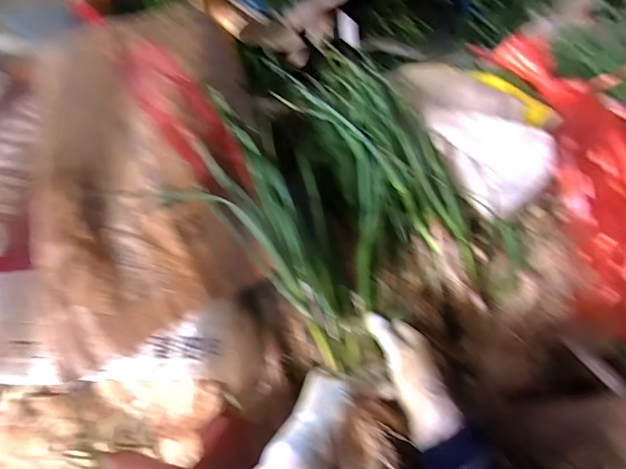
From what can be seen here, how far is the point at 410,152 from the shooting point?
560mm

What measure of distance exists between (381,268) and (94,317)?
14.89 inches

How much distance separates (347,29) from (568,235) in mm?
750

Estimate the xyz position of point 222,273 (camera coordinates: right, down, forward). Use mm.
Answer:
(-112, 49, 450)

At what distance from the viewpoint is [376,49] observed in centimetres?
105.9

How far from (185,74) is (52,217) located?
0.967 ft

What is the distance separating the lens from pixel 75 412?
44.0 cm

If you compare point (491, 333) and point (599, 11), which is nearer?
point (491, 333)

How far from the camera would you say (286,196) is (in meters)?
0.496

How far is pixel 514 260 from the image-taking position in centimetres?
54.7

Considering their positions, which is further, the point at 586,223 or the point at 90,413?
the point at 586,223

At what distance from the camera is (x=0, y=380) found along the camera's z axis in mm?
367

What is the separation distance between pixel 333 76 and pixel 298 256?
16.68 inches

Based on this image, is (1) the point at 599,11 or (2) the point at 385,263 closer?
(2) the point at 385,263

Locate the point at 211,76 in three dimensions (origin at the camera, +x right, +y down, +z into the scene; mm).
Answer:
(-163, -255, 588)

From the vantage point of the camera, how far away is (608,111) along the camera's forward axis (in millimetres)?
630

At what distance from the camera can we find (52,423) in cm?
42.2

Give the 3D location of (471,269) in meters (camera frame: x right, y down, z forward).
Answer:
(0.231, 0.051, 0.536)

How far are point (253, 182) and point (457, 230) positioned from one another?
1.003 feet

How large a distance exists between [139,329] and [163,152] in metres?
0.241

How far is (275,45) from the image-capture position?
3.232 ft

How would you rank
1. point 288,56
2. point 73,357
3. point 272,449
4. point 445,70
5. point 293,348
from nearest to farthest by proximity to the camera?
point 272,449
point 73,357
point 293,348
point 445,70
point 288,56

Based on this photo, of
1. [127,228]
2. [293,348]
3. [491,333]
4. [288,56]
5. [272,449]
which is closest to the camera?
[272,449]
